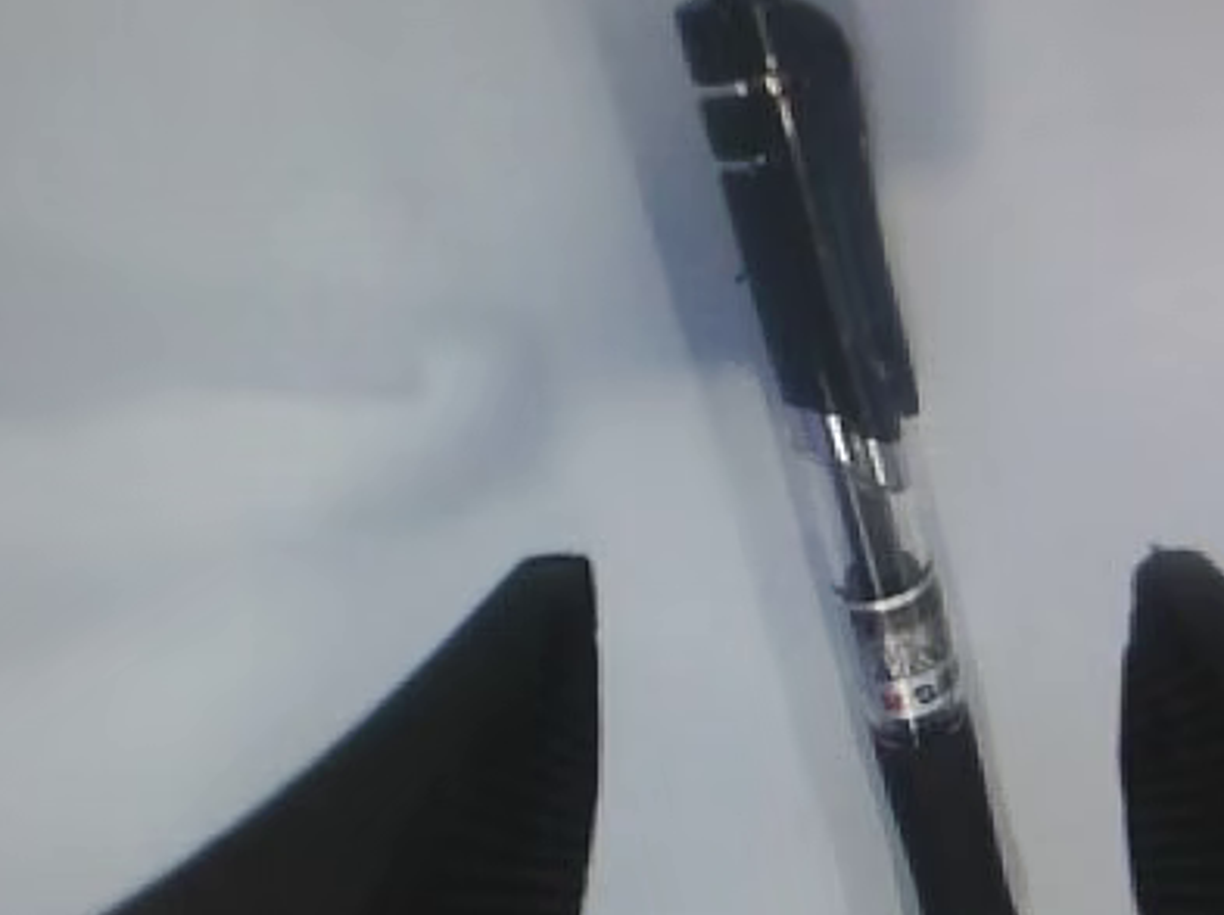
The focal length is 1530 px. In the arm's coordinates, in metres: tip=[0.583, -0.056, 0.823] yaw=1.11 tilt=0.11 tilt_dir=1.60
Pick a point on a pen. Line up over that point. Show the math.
Pen: at (767, 54)
Going straight down, the gripper lands at: (824, 442)
Error right in the image ~ -0.006 m
Error up in the image ~ 0.041 m
Image right, in the arm's axes = (cos(yaw), sin(yaw)) = (cos(1.11), sin(1.11)) = (0.445, 0.896)
Image up, in the arm's axes = (-sin(yaw), cos(yaw)) = (-0.896, 0.445)
Move = error right * image right + error up * image up = -0.006 * (0.445, 0.896) + 0.041 * (-0.896, 0.445) = (-0.039, 0.013) m
Target = tip + move = (0.583, -0.056) + (-0.039, 0.013) = (0.544, -0.043) m
Length of the move = sqrt((-0.039)**2 + 0.013**2) = 0.041 m
Lined up already (within 0.02 m)? 0.041 >= 0.02, so no
